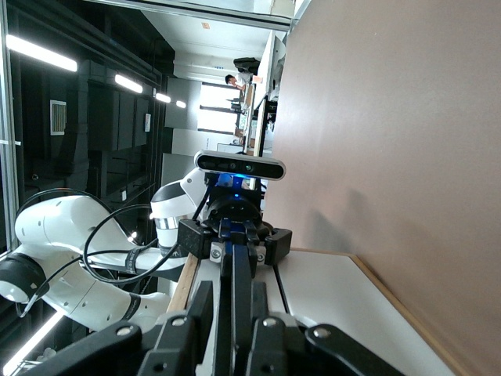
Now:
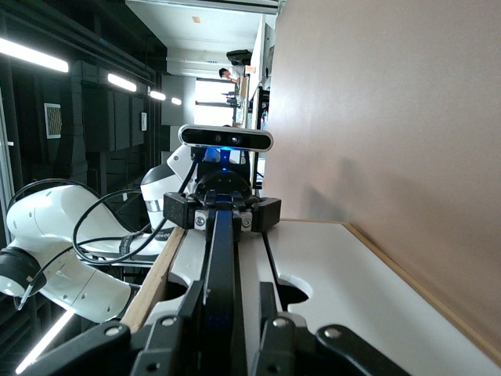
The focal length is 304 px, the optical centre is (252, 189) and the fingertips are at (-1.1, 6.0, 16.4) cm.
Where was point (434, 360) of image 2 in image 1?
out of view
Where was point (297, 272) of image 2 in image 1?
[308, 310]
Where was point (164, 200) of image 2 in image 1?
[179, 226]
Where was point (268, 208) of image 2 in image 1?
[281, 242]
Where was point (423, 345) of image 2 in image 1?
out of view
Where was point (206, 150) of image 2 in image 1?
[219, 175]
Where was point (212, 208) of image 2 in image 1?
[228, 241]
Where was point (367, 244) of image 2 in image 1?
[374, 282]
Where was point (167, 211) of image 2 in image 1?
[181, 238]
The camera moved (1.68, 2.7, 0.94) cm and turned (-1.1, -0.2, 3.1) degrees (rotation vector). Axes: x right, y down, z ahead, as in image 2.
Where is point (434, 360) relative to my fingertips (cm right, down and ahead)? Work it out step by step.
In image 1: out of view, so can't triangulate
Estimated depth ≈ 14.7 cm
Right of the camera ≈ 8.9 cm
Down from the camera ≈ 8.4 cm
From the fingertips = (right, down, depth) - fingertips = (8.9, 8.4, 14.7) - (-1.1, 6.0, 16.4) = (10.0, 2.4, -1.7) cm
Would closing now pinch that exact spot? no
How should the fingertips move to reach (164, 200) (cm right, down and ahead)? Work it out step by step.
In image 1: (179, 226)
Lens distortion: small
Without the rotation = (179, 226) rotated by (1.1, 0.2, -3.1) degrees = (182, 224)
Shift in y = 224 - 200 = 24 px
Pixels from centre = 224 - 189 = 35 px
Depth = (focal length × move down - pixels from centre × move ahead) / shift = (304 × 2.7 - 35 × 0.94) / 24 = (820.8 - 32.9) / 24 = 787.9 / 24 = 32.8 cm
Right of the camera = (x - centre x) × depth / focal length = (164 - 252) × 32.8 / 304 = -9.5 cm
Down from the camera = (y - centre y) × depth / focal length = (200 - 189) × 32.8 / 304 = 1.2 cm
From the fingertips = (right, down, depth) - fingertips = (-9.5, 1.2, 32.8) - (-1.1, 6.0, 16.4) = (-8.4, -4.8, 16.4) cm
Would closing now pinch that exact spot? no
